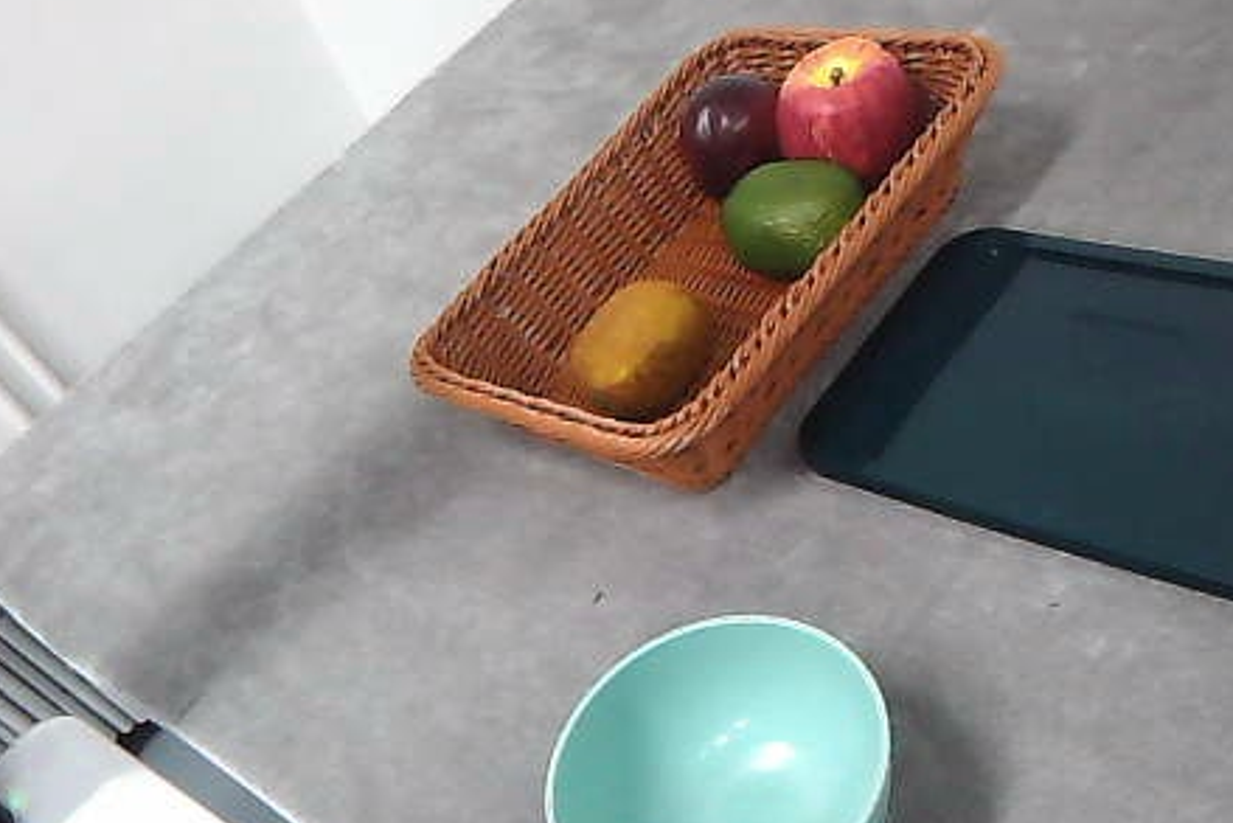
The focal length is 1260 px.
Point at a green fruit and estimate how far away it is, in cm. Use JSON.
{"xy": [793, 214], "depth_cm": 59.7}
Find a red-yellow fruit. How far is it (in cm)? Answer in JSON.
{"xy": [852, 102], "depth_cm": 60.8}
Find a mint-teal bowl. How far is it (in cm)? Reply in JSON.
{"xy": [720, 754], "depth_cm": 46.9}
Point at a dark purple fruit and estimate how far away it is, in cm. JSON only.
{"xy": [737, 124], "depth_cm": 65.0}
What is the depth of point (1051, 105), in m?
0.674
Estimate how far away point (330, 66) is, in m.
1.560
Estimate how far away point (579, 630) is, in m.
0.553
